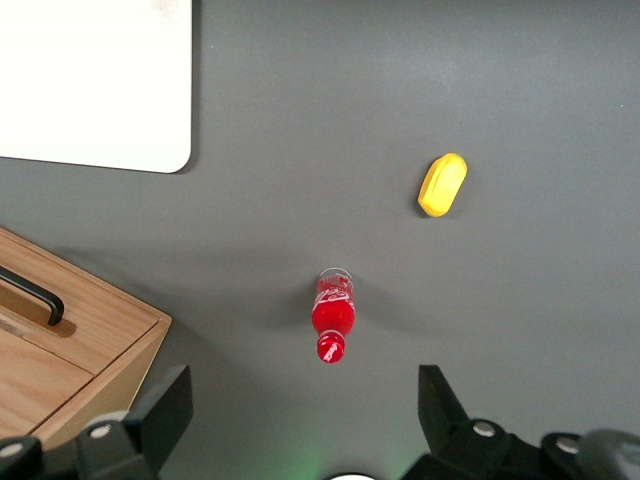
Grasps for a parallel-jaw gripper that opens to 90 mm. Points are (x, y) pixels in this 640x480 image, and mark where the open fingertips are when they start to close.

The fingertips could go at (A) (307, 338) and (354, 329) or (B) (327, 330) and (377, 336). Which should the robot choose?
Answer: A

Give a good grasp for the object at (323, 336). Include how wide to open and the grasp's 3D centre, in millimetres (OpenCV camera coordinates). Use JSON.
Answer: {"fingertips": [[308, 335], [354, 338]], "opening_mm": 50, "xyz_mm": [7, 104, 413]}

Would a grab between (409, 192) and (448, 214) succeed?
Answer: Yes

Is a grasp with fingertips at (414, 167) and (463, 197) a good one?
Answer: Yes

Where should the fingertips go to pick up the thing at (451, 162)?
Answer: [[415, 208], [464, 157]]

